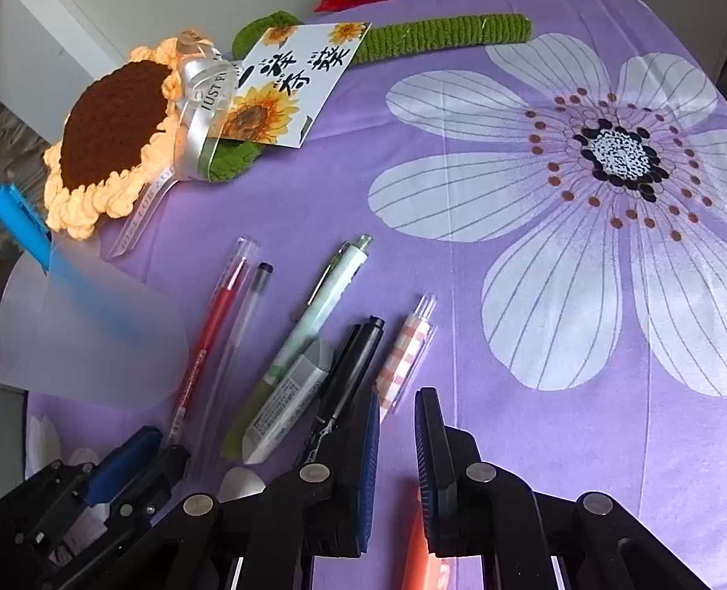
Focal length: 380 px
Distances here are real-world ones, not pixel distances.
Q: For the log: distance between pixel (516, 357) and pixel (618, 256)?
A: 0.067 metres
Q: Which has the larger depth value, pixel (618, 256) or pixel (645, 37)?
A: pixel (645, 37)
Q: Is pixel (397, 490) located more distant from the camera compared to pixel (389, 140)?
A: nope
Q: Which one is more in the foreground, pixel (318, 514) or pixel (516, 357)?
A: pixel (318, 514)
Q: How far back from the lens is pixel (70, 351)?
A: 0.125 metres
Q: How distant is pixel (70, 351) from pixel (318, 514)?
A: 0.129 metres
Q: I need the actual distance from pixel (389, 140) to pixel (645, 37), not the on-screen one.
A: 0.218 metres
